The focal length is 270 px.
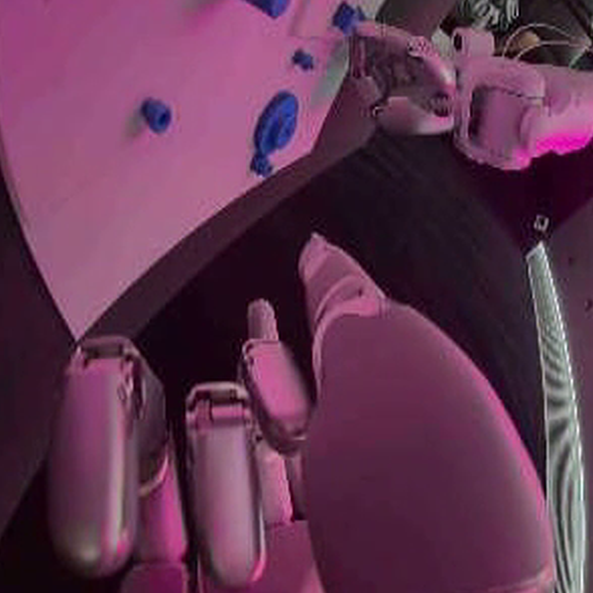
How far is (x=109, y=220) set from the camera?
16.8 centimetres

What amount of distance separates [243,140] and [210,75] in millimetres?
94

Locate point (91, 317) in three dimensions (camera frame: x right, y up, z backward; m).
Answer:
(-0.177, -0.007, -0.201)

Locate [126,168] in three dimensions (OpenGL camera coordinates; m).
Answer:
(-0.111, 0.070, -0.156)

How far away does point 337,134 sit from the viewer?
0.53 metres

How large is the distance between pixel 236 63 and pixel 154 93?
0.235ft

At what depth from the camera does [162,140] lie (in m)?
0.17

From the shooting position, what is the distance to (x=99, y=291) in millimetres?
196

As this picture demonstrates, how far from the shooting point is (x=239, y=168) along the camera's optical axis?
0.29 meters

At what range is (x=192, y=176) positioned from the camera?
230 millimetres

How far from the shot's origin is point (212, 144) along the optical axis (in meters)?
0.23

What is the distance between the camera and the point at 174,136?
0.587ft

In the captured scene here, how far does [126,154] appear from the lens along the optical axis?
0.15m

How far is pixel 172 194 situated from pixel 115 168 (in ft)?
0.24

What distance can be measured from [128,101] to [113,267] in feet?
0.36

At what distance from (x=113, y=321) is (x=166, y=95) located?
0.602 ft

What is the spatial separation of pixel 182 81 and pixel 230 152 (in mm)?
107

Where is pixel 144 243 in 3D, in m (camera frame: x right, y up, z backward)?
(-0.133, 0.041, -0.222)
